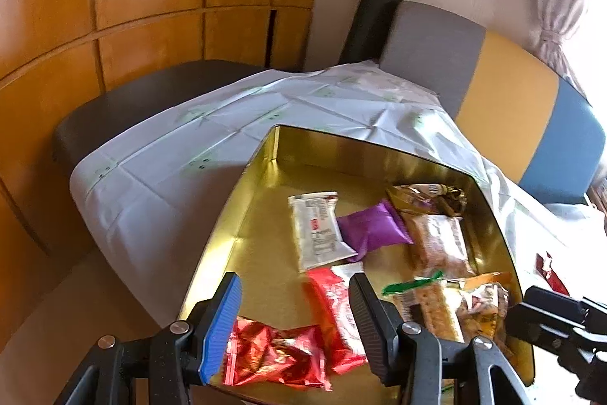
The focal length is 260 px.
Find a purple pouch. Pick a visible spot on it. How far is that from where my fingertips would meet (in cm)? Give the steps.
Where the fingertips would meet: at (294, 276), depth ≈ 13.1 cm
Purple pouch: at (375, 227), depth ≈ 22.5 cm
Forward = object depth - fingertip depth = 22.5 - 13.1 = 9.4 cm
Right of the fingertips ≈ 7.3 cm
Down from the fingertips ≈ -1.8 cm
Straight-line distance = √(forward² + right² + down²) = √(9.4² + 7.3² + (-1.8)²) = 12.0 cm
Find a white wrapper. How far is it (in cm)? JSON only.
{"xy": [320, 244], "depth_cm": 22.4}
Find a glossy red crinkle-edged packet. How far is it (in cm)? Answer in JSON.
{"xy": [262, 352], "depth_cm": 14.0}
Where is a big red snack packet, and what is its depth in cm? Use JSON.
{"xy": [345, 350], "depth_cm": 15.0}
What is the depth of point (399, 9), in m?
0.753
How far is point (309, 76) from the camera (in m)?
0.626
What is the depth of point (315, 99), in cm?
47.4
